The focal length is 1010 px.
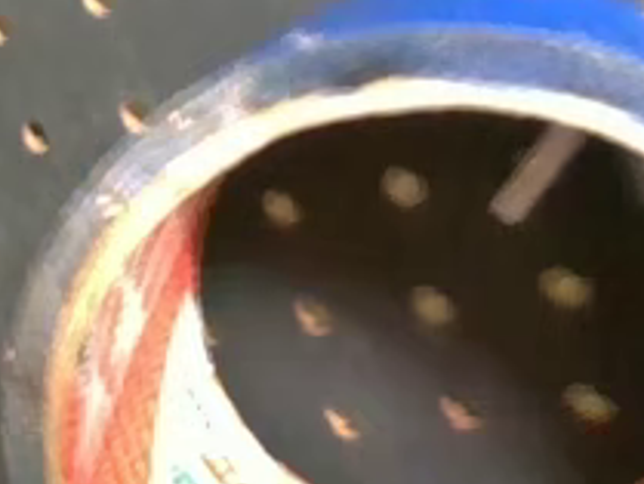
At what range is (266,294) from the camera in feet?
0.521

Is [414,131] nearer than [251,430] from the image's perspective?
Yes

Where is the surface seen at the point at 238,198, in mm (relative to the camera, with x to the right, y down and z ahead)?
(-13, -7, 154)

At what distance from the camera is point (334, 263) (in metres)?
0.155

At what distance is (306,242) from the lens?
154 mm

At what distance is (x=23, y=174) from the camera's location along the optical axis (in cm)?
16.0

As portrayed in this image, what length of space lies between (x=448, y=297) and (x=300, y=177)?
2.8 cm

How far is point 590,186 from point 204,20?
5.8 centimetres

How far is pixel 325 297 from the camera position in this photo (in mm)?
157

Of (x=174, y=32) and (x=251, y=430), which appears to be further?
(x=251, y=430)

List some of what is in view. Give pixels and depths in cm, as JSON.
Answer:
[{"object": "blue tape roll", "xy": [469, 371], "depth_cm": 15.6}, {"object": "metal peg", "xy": [534, 174], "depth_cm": 14.3}]

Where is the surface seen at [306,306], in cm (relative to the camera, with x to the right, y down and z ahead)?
(-0.3, 1.0, 15.8)

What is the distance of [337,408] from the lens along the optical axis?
0.163m

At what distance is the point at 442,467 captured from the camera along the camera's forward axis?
162 mm

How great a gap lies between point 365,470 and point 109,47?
7.9 centimetres

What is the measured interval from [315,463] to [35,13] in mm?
85

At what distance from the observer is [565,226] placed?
0.144 metres
